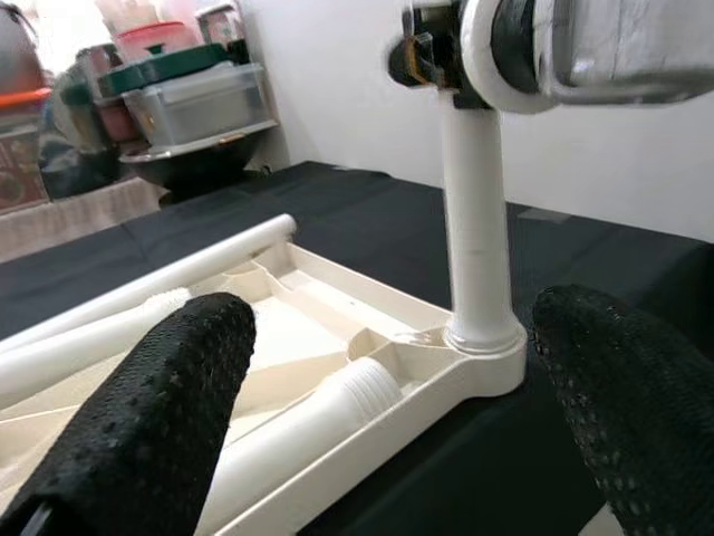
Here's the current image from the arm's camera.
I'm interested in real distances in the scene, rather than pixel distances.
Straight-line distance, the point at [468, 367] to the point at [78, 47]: 1335 millimetres.
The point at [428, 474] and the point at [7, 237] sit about 1152 millimetres from each other.
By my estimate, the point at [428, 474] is 242 millimetres from the camera.
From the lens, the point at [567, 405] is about 87 millimetres away.
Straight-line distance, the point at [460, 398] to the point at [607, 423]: 209 millimetres.
